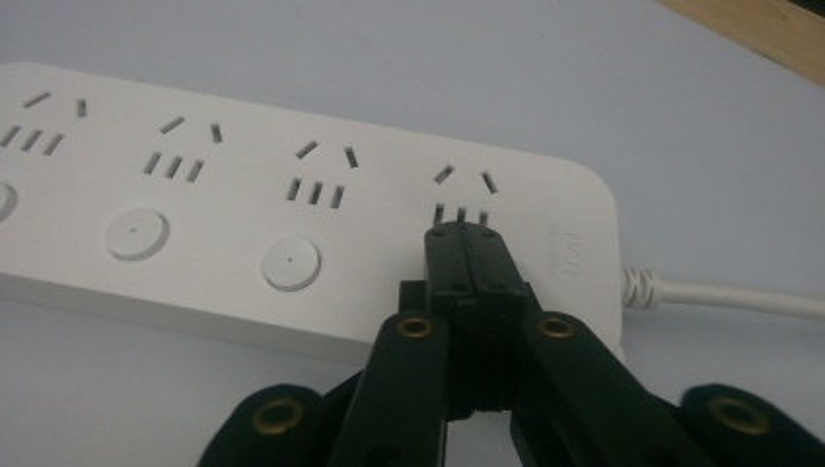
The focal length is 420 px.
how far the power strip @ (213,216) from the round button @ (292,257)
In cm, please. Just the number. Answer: 2.6
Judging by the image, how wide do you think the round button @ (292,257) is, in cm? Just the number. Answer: 1.4
